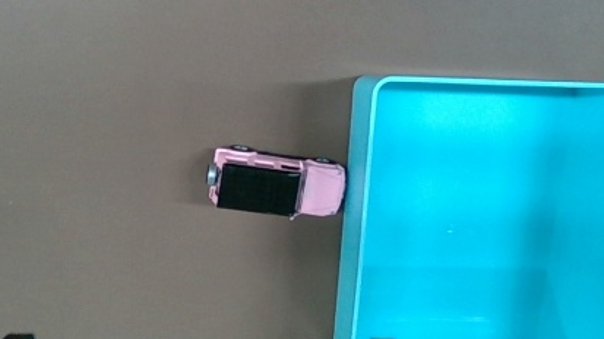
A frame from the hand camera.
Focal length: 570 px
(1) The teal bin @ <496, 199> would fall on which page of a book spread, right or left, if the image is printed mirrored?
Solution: left
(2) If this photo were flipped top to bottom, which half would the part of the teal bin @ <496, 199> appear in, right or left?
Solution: right
